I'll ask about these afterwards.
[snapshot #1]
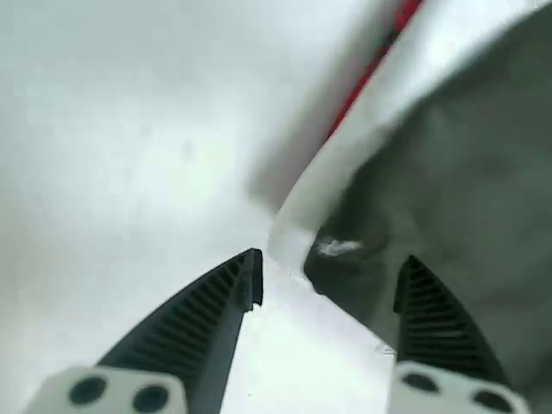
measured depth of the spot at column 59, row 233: 19.5 cm
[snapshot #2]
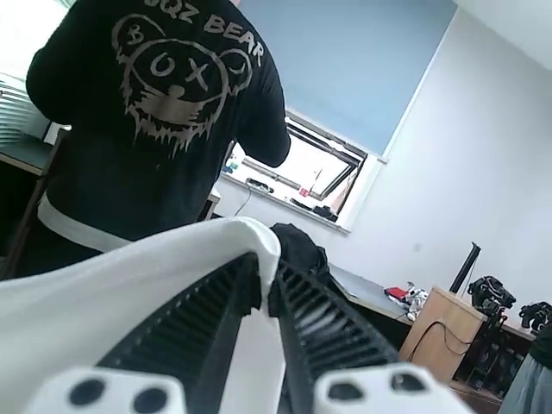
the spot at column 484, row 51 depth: 246.0 cm
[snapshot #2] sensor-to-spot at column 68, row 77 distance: 71.9 cm
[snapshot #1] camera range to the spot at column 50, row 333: 21.4 cm
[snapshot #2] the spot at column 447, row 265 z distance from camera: 262.7 cm
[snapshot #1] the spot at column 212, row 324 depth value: 9.6 cm
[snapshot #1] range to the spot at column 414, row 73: 14.7 cm
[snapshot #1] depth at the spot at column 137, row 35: 16.8 cm
